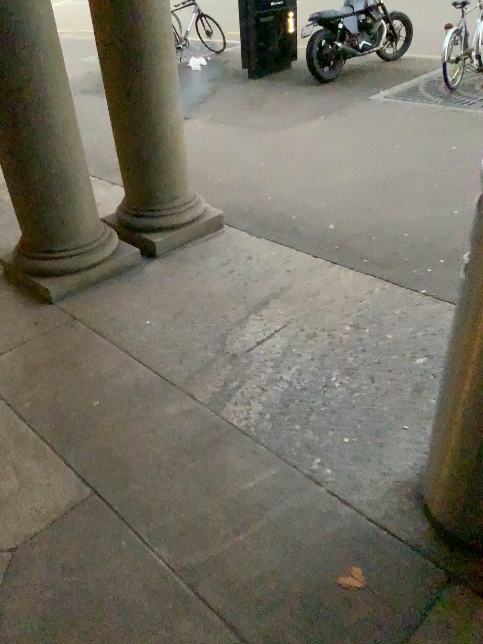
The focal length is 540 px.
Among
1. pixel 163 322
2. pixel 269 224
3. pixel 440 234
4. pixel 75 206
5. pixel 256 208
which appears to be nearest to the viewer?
pixel 163 322

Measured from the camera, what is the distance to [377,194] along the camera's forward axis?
3.89m

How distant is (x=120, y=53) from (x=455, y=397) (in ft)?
7.88

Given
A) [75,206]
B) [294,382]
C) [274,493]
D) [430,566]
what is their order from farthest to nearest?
[75,206] → [294,382] → [274,493] → [430,566]

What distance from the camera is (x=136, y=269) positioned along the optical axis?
3.09m

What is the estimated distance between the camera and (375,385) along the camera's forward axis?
2.13 meters

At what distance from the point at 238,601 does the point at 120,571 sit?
35 cm

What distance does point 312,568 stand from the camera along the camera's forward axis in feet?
4.91

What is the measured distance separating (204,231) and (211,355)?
1.28 metres

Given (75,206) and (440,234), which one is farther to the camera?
(440,234)

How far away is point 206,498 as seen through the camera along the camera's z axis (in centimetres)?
171

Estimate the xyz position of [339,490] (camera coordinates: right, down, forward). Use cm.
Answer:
(32, 56, 171)

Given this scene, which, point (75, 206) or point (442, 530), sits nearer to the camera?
point (442, 530)

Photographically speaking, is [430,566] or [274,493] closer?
[430,566]

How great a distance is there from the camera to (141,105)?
2914 millimetres

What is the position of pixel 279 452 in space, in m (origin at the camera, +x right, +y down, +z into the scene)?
(0.14, 0.48, 1.86)

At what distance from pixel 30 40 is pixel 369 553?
244 centimetres

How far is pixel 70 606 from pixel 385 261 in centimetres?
230

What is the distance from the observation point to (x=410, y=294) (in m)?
2.72

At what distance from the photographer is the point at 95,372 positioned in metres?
2.29

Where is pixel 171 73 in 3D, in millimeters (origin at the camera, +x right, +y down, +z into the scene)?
(-383, -1337, 2955)

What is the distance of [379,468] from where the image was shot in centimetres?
178

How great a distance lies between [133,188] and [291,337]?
1438mm
